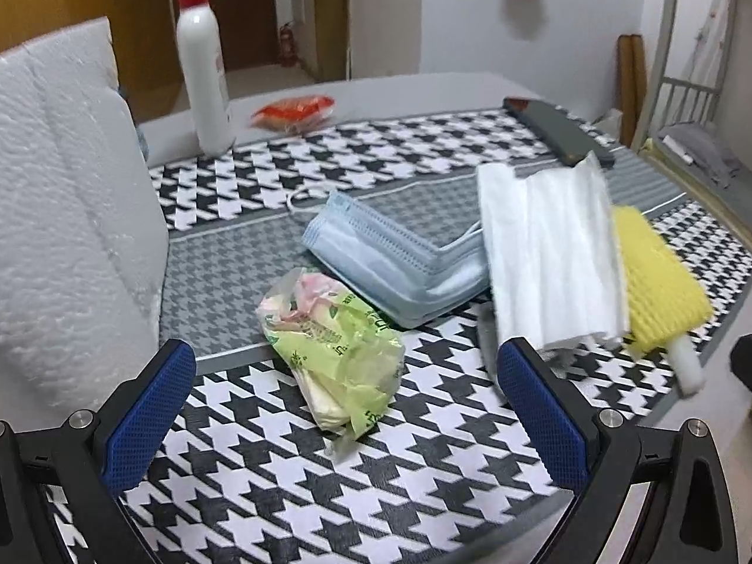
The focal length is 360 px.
> If the picture were rotated 90 degrees to the left, would the folded white sheets sit below or above the crumpled green tissue packet seen at (337, 349)? Return JSON.
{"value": "above"}
> After rotating the photo 90 degrees clockwise, is the crumpled green tissue packet seen at (337, 349) higher or lower than the pump bottle seen at (204, 72)? Return JSON.
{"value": "lower"}
> To move the view from the folded white sheets over to the pump bottle seen at (204, 72), should the frame pan left or right? Return JSON.
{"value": "left"}
